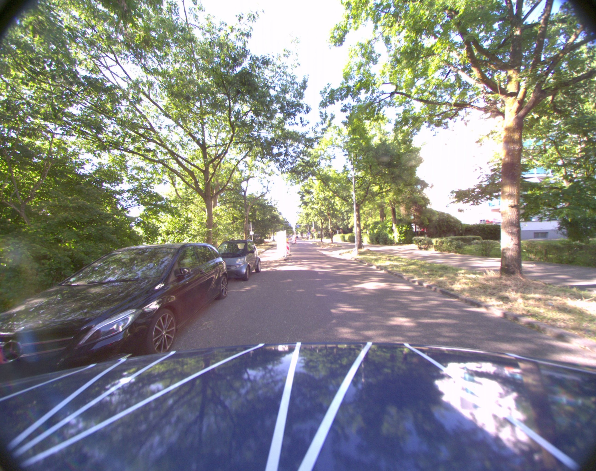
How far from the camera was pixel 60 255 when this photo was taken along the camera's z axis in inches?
188

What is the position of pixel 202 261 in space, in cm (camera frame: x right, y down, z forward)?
(-219, 54, 474)

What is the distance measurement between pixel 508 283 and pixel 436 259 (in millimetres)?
7158

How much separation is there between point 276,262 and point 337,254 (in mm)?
6669

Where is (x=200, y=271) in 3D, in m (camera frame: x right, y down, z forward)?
(-2.08, 0.71, 4.43)

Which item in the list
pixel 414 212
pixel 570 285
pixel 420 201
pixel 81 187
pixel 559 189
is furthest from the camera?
pixel 414 212

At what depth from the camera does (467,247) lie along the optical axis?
1573 cm

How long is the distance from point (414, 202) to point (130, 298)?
2370 cm

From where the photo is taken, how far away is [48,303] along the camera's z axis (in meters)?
2.77

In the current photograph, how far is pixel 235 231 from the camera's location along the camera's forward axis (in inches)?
1447

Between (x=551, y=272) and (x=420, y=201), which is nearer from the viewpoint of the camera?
(x=551, y=272)

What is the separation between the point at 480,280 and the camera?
20.9 ft

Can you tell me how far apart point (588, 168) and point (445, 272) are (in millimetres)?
8120

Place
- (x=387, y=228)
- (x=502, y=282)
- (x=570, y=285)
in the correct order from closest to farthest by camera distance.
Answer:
(x=502, y=282), (x=570, y=285), (x=387, y=228)

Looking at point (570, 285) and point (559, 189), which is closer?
point (570, 285)

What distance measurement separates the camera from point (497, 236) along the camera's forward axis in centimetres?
2132

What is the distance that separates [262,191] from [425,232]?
60.9 feet

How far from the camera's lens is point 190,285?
12.5 feet

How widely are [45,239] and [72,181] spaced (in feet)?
12.2

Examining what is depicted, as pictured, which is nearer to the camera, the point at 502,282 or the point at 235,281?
the point at 502,282

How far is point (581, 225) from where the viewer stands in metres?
9.37

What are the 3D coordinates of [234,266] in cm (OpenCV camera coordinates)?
(-229, 102, 742)

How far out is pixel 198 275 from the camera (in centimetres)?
427
